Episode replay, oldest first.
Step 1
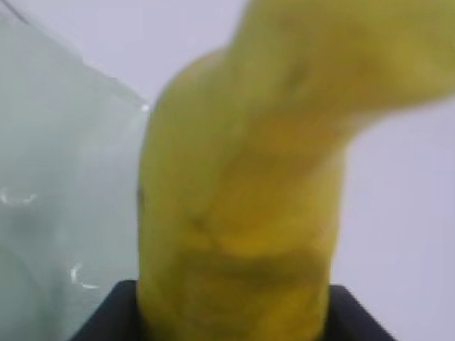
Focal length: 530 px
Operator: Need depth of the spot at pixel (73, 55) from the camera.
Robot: 267 mm or so.
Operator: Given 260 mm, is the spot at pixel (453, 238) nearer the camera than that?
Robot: No.
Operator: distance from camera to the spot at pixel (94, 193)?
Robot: Maybe 255 mm.
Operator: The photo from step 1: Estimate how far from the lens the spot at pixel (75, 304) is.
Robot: 235 mm, roughly.
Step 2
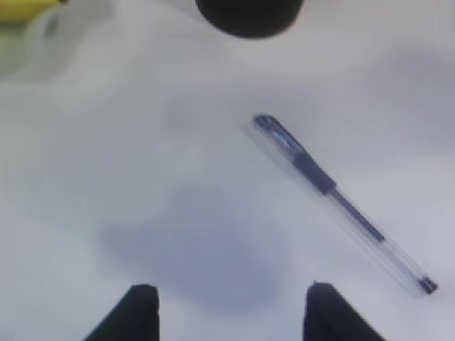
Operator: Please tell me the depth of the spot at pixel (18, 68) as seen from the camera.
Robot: 344 mm.
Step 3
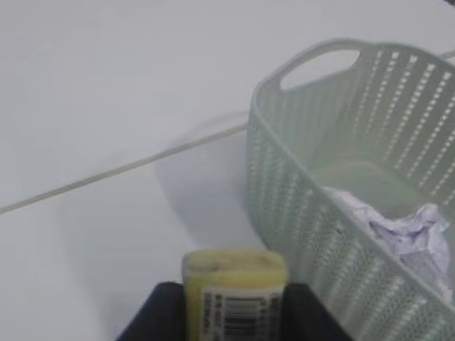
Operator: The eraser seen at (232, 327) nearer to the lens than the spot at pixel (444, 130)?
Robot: Yes.
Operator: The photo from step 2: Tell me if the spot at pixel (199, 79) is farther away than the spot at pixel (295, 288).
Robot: Yes.
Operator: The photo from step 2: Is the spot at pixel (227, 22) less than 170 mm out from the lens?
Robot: No.
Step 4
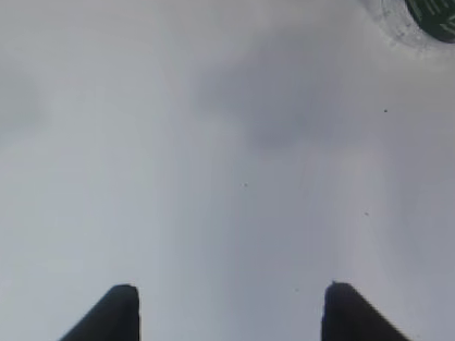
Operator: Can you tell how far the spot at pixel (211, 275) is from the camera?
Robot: The spot at pixel (211, 275) sits about 299 mm away.
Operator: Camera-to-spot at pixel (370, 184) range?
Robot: I'd estimate 316 mm.
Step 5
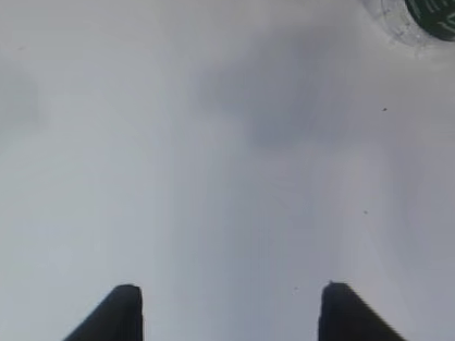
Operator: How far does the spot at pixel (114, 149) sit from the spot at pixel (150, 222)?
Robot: Roughly 44 mm.
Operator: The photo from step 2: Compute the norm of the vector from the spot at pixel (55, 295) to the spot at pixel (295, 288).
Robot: About 131 mm.
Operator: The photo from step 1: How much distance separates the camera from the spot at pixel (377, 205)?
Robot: I'd estimate 487 mm.
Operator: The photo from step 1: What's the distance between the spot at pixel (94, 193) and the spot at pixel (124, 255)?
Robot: Looks like 34 mm.
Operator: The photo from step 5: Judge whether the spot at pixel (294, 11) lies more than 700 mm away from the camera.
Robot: No.
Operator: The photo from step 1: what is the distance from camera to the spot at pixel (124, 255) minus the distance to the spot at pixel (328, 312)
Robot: It's 158 mm farther away.
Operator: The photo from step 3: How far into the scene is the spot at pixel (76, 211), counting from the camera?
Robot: It's about 325 mm away.
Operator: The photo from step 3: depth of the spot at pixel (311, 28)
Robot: Maybe 528 mm.
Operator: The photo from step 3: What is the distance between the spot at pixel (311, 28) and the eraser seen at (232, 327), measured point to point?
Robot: Best guess: 460 mm.
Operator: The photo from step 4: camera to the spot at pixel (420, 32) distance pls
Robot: It's roughly 293 mm from the lens.
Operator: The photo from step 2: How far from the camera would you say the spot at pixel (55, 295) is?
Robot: 281 mm.
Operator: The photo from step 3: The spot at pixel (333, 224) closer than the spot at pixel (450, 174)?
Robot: Yes.
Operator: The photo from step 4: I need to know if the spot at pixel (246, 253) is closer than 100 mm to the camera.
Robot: No.
